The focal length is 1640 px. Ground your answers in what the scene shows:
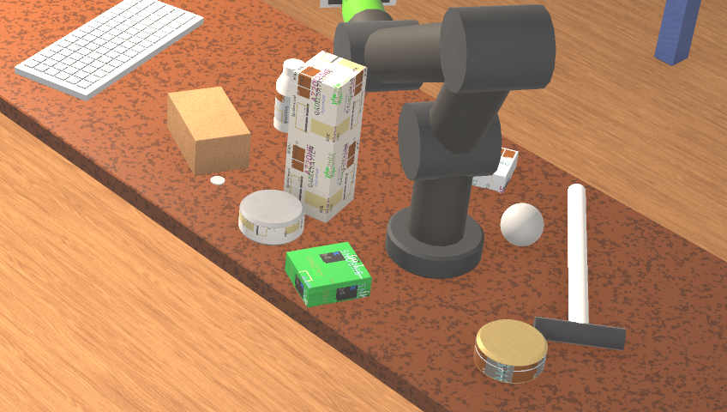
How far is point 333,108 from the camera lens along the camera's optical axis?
206.2 cm

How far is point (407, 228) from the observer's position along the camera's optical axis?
210.4 centimetres

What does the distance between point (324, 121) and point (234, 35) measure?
52.6cm

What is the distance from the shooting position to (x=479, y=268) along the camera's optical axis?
6.913 ft

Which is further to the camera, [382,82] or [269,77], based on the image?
[269,77]

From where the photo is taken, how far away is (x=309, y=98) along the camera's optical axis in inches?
81.66

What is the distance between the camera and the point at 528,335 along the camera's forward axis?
194.5 centimetres

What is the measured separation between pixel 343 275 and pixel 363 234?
0.141 metres

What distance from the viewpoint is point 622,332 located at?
1.980 meters

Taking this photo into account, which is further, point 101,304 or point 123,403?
point 101,304

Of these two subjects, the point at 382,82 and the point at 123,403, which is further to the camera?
the point at 123,403

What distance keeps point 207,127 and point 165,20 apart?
15.00 inches

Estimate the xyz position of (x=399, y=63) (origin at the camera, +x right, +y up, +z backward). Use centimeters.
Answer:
(4.6, 17.7, -204.8)

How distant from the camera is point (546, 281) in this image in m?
2.096

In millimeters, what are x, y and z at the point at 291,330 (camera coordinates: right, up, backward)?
(-131, -228, -2999)

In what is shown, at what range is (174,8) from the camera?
257.7 cm

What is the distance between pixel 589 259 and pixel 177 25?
783 millimetres
